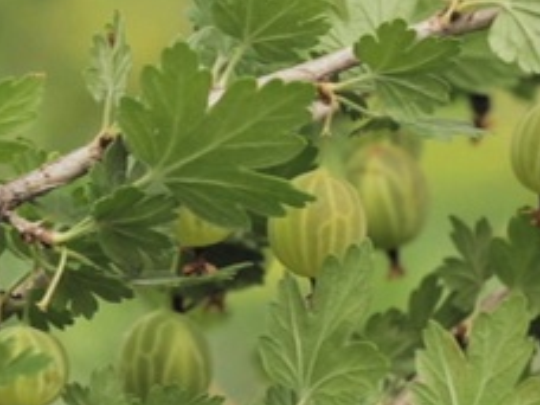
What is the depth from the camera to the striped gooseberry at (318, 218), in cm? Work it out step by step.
Edges: (273, 254), (357, 191)
Actual span parallel to the image plane ≈ 2.2 cm
Span in pixels = √((357 − 273)² + (254 − 191)²) = 105 px
Focal length ≈ 8750 px
Depth = focal length × actual span ÷ span in pixels = 8750 × 2.2 ÷ 105 = 183.3 cm
